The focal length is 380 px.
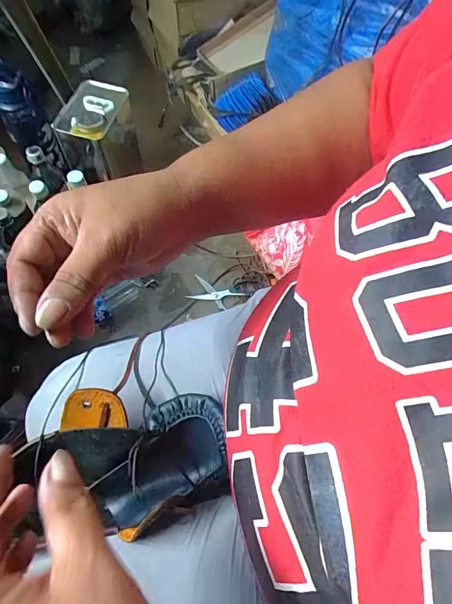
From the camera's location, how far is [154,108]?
1.121 metres

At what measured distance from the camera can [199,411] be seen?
1.058ft

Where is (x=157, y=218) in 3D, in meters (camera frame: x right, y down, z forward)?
(-0.041, -0.050, 0.226)

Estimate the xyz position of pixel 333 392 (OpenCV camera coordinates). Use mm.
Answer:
(46, 39, 164)

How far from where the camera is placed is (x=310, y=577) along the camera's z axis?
0.643 feet

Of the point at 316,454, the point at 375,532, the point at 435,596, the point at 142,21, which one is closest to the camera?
the point at 435,596

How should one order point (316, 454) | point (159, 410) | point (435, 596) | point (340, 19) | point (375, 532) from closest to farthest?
point (435, 596)
point (375, 532)
point (316, 454)
point (159, 410)
point (340, 19)

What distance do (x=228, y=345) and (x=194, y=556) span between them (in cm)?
17.3

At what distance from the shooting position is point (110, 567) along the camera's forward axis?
162mm

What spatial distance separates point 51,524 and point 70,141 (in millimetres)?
788

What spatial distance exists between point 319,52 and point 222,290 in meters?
0.481

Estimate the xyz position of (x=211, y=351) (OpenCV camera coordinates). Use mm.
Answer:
(-14, 48, 368)

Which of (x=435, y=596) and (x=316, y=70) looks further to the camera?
(x=316, y=70)

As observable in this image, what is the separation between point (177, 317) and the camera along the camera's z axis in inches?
32.37

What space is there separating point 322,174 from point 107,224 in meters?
0.153

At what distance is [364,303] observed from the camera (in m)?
0.158

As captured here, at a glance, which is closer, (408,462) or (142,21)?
(408,462)

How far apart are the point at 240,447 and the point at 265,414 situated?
3.7 centimetres

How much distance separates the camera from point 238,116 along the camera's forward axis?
0.746m

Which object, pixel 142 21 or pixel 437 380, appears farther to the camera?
pixel 142 21

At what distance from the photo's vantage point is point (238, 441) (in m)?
0.249

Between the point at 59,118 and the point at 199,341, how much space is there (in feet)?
2.012

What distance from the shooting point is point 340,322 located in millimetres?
165
